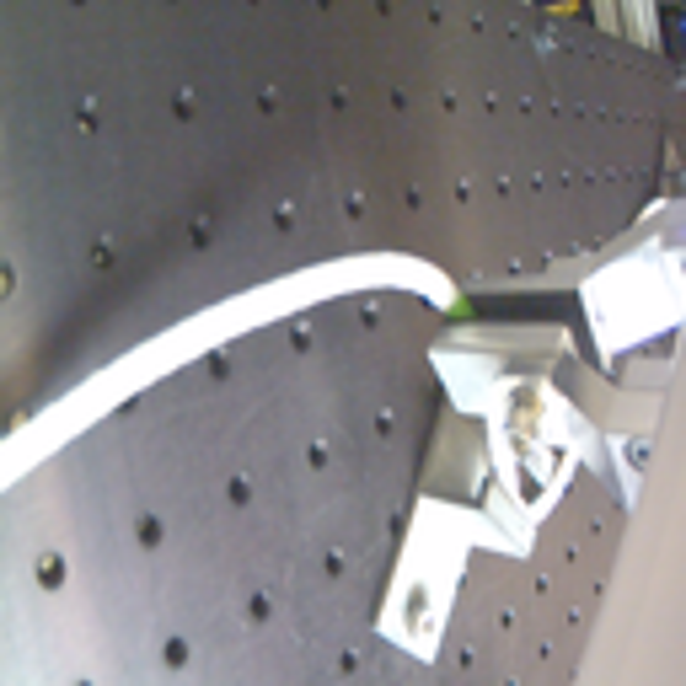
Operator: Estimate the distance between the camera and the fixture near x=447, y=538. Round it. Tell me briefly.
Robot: Roughly 18 cm from the viewpoint.
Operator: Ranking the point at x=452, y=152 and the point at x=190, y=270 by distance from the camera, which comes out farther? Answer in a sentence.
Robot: It would be the point at x=452, y=152.
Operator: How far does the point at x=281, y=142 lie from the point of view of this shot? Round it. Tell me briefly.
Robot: 15 cm, roughly.
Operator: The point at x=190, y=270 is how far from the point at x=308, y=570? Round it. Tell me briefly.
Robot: Straight line: 7 cm.
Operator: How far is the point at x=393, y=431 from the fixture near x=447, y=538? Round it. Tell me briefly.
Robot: Roughly 4 cm.
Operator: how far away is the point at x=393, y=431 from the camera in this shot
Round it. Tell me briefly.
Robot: Estimated at 18 cm.
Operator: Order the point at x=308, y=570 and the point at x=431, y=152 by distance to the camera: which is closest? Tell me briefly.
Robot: Going with the point at x=308, y=570.
